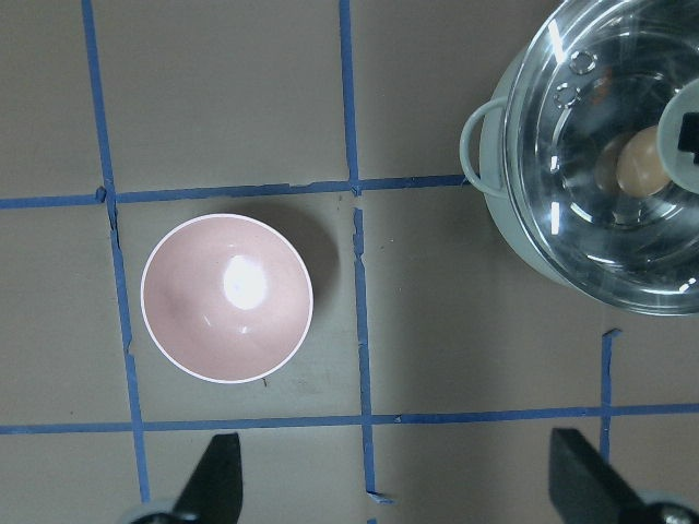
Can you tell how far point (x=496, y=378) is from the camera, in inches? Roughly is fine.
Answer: 20 inches
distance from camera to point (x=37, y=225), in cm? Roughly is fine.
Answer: 50 centimetres
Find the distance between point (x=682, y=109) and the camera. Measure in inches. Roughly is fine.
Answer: 12 inches
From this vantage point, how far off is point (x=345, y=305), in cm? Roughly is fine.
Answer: 50 centimetres
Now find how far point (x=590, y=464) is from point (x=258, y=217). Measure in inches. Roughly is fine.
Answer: 16 inches
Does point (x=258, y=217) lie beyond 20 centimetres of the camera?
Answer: yes
